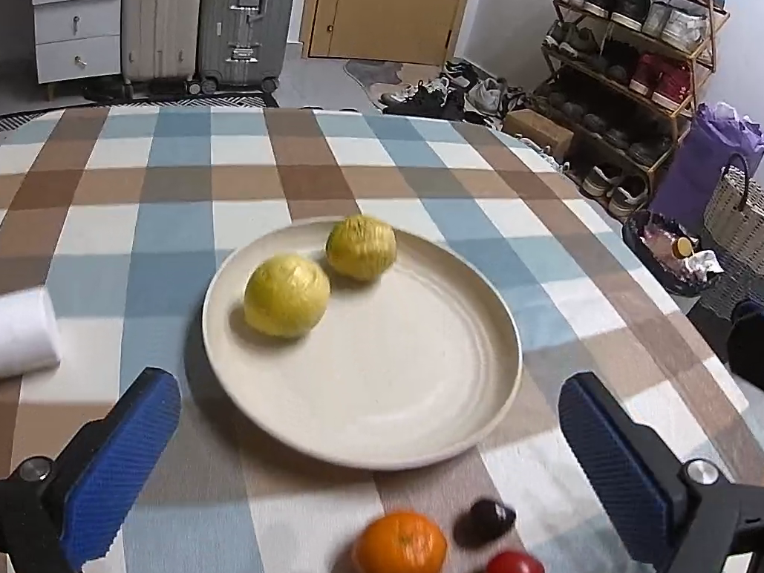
To tow the cloth at 119,208 toward the nearer side edge of the picture, do you pull it right?
Answer:
no
To turn away from the cloth at 119,208, should the wrist camera pan left or right?
Answer:
right
